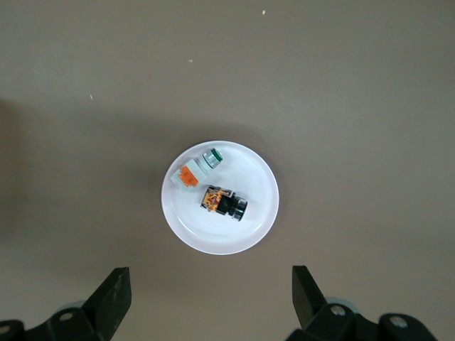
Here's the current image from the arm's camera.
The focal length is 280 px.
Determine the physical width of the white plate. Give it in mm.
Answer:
Around 185mm
